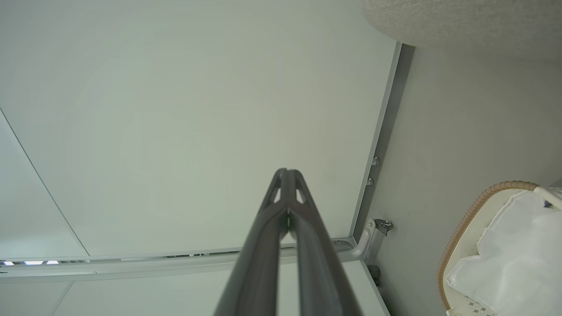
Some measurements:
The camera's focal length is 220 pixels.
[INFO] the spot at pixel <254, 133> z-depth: 69.1 centimeters
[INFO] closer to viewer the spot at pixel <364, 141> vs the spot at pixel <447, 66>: the spot at pixel <447, 66>
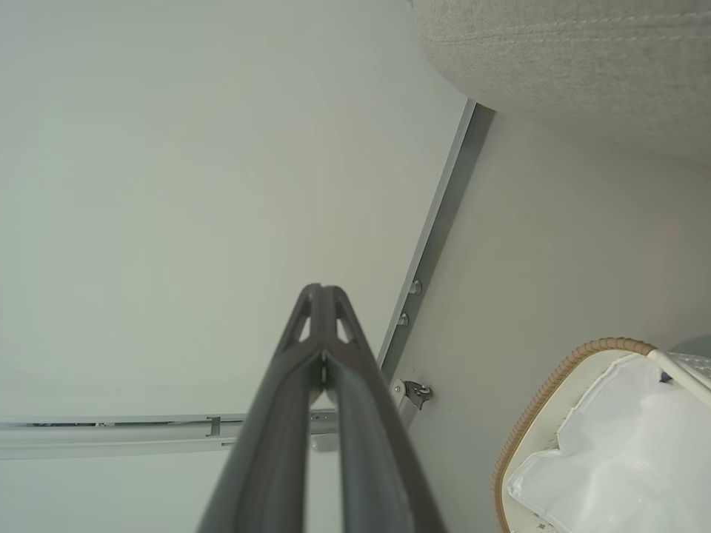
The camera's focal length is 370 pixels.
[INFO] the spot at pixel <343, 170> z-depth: 66.4 centimeters
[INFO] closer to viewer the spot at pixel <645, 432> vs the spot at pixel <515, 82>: the spot at pixel <515, 82>
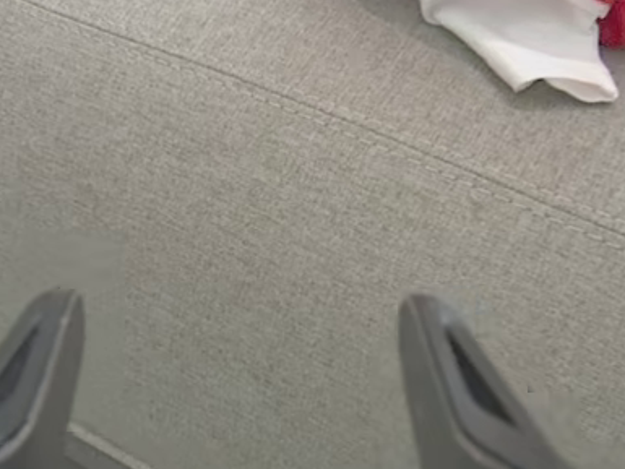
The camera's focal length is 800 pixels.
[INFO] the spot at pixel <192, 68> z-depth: 33.4 centimeters
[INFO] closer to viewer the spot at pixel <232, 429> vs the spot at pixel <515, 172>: the spot at pixel <515, 172>
